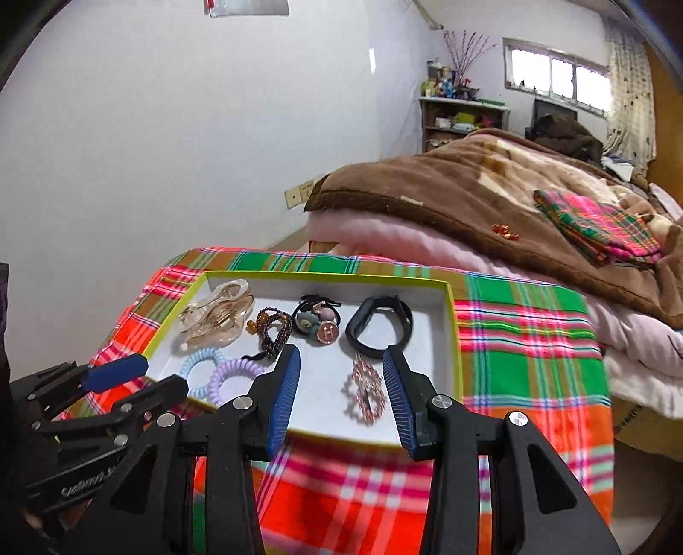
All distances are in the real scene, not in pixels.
**Estimate the distance that separates the spot at pixel (365, 250) and the spot at pixel (258, 248).**
Approximately 80.0 cm

**Estimate depth: the spot at pixel (209, 285).**
Approximately 30.3 cm

**Need to know the nearer one: the spot at pixel (383, 443) or the spot at pixel (355, 327).**
The spot at pixel (383, 443)

**how far the spot at pixel (209, 285) from the spot at pixel (325, 155)**
Approximately 114.9 cm

**400 cm — is the spot at pixel (491, 103) closer than that to the camera?**
Yes

**What's the depth of the spot at pixel (365, 250) in this frame?**
Approximately 45.7 cm

**Please give distance of the spot at pixel (355, 327) from the spot at pixel (491, 103).**
Approximately 247.1 cm

